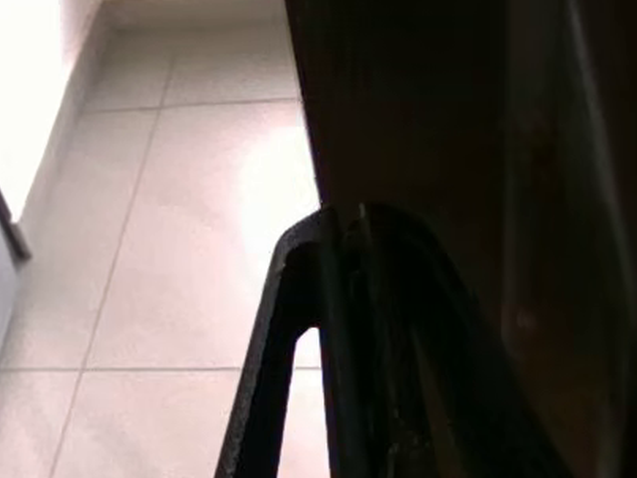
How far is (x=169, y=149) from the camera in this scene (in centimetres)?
178.1

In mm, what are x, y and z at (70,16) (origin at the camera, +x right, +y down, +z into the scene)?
(-475, -421, 1914)

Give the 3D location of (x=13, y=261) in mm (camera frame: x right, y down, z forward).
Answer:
(-508, 38, 1655)

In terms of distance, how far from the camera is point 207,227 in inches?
64.73

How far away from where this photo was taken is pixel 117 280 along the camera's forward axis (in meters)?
1.60

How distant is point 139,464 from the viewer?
1.37m

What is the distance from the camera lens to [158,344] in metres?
1.50

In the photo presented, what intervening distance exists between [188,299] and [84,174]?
0.38m

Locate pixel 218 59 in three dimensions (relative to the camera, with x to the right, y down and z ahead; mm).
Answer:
(-194, -339, 1927)

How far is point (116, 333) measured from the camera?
4.999 ft

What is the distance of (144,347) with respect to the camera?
150.1 centimetres

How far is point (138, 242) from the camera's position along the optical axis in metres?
1.65

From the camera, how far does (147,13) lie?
2057 millimetres
